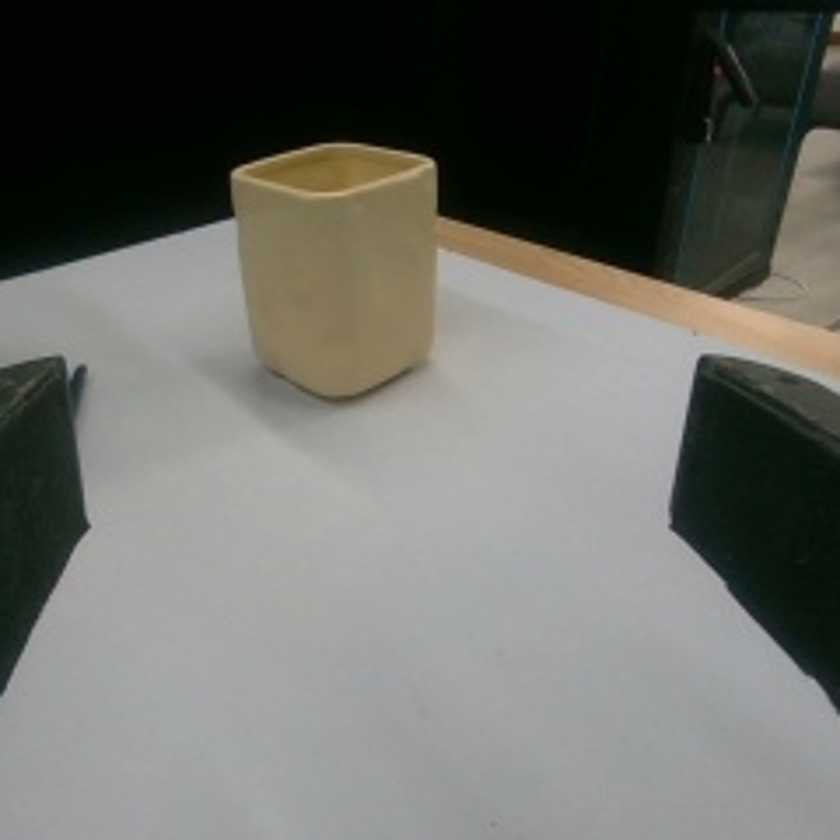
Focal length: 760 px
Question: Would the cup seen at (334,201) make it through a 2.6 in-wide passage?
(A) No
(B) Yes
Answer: (A) No

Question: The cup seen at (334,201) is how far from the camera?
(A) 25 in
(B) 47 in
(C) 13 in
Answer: (C) 13 in

